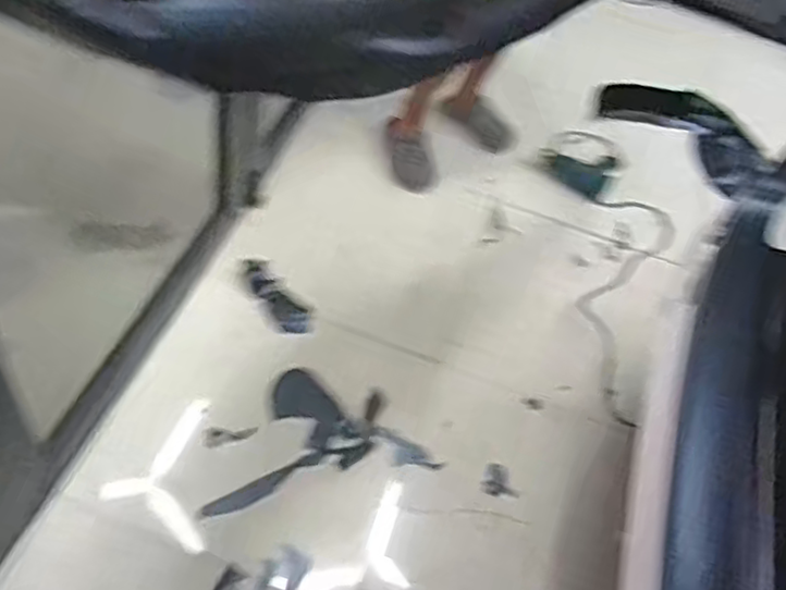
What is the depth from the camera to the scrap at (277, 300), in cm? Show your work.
Edges: (241, 262), (307, 332)
Actual size across the line of sight ≈ 22.8 cm
Size in the image = sqrt((307 - 241)^2 + (332 - 262)^2) = 96 px
Focal length ≈ 740 px
Depth = focal length * actual size / size in the image = 740 * 22.8 / 96 = 175.8 cm
